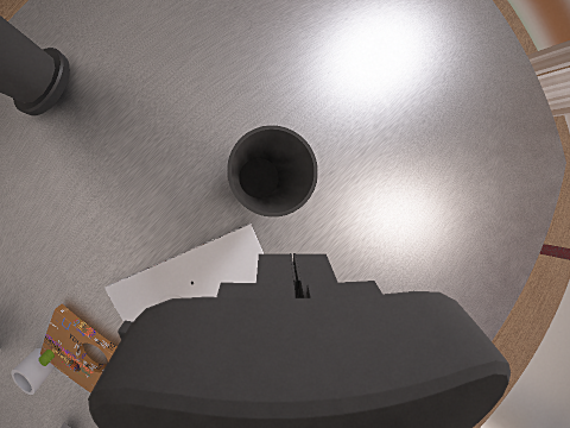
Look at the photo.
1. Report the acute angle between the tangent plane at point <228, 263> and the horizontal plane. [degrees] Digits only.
0
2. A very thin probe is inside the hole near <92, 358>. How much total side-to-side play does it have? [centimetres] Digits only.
4.5
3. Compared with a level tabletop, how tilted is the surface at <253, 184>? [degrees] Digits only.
0
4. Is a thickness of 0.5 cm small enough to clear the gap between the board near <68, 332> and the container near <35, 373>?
yes
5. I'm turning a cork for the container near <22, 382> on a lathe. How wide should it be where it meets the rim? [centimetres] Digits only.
3.2
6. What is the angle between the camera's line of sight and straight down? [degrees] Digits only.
14
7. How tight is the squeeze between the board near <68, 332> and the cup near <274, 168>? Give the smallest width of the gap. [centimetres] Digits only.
24.2
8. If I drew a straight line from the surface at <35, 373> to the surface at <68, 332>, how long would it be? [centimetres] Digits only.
9.4
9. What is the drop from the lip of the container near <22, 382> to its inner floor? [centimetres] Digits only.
5.9
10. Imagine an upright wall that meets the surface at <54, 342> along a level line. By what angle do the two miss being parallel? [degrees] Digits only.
90
